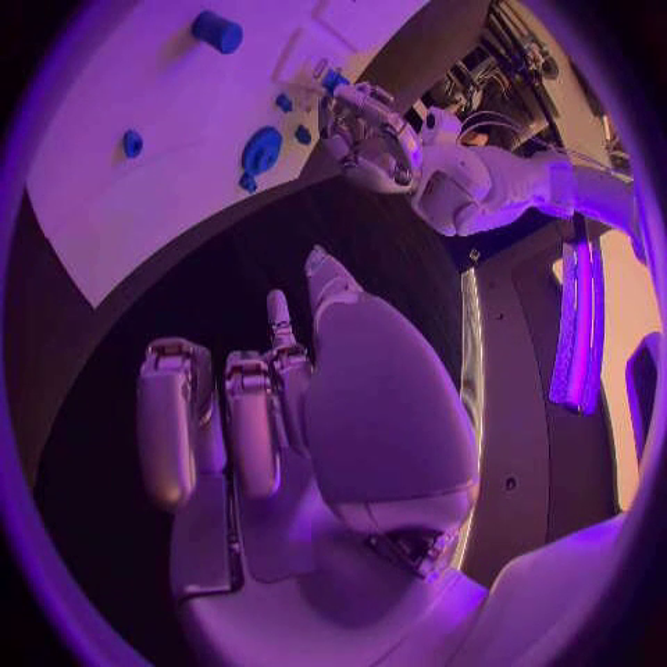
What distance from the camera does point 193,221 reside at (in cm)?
19.2

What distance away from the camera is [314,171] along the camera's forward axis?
1.309ft

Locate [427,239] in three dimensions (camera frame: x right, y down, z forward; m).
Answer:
(1.071, -0.808, 1.777)

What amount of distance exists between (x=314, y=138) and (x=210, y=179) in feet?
0.659

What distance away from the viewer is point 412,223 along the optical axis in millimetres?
1634

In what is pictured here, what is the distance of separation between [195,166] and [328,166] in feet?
1.288

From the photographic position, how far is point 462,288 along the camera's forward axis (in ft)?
7.382

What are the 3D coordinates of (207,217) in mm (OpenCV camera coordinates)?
(-179, -138, 226)

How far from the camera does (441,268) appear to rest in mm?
1836

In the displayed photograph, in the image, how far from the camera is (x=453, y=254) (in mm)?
2369

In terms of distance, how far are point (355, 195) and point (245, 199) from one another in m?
1.093

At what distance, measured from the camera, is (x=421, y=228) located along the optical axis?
1.773 meters

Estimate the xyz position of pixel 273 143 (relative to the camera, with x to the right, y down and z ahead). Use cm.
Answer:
(-7.0, -19.2, 18.7)

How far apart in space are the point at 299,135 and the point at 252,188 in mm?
96

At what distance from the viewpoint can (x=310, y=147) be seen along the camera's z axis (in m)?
0.283

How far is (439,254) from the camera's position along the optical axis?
192.7 centimetres
